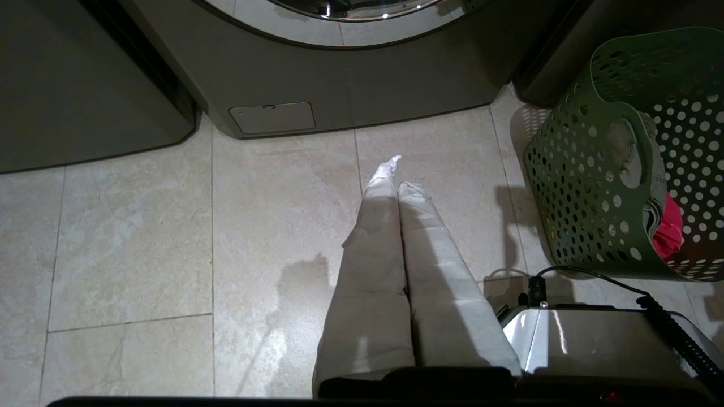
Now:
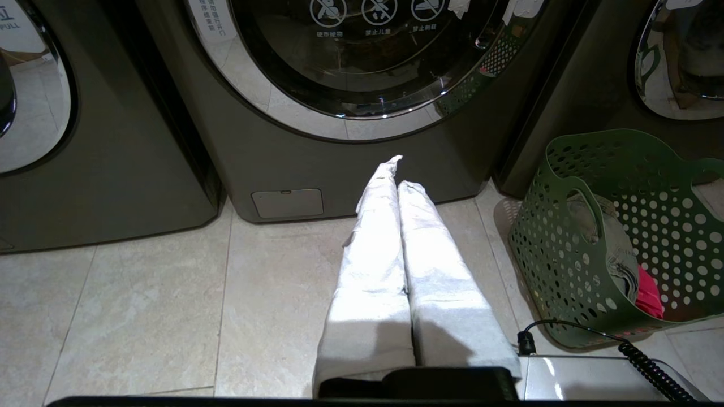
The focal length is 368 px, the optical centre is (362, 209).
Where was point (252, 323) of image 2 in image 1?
[245, 250]
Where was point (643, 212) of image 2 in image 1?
[689, 134]
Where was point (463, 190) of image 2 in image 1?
[478, 98]
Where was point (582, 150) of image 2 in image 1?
[634, 56]
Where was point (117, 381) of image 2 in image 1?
[116, 308]
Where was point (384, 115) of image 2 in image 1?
[386, 14]
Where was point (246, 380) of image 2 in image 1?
[245, 306]
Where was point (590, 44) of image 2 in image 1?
out of view
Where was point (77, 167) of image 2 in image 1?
[1, 86]
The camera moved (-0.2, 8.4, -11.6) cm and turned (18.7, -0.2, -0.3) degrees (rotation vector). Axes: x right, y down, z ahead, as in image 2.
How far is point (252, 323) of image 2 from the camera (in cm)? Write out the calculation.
Same point in image 1: (245, 250)
Lens distortion: small
Corrected for the turn = (245, 250) rotated by (-18.7, 0.2, 0.3) degrees = (235, 380)
Parallax in y = 380 - 323 = 57 px
Pixels from centre = 380 - 209 = 171 px
Depth = (focal length · move down - pixels from centre · move ahead) / parallax = (368 · 8.4 - 171 · (-11.6)) / 57 = (3091.2 - (-1983.6)) / 57 = 5074.8 / 57 = 89.0 cm
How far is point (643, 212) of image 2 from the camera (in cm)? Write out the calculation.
Same point in image 1: (689, 134)
Lens distortion: small
Corrected for the turn = (689, 134) rotated by (-18.7, 0.2, 0.3) degrees = (688, 257)
Parallax in x = 688 - 643 = 45 px
Pixels from centre = 688 - 362 = 326 px
Depth = (focal length · move right - pixels from centre · move ahead) / parallax = (368 · (-0.2) - 326 · (-11.6)) / 45 = (-73.6 - (-3781.6)) / 45 = 3708 / 45 = 82.4 cm
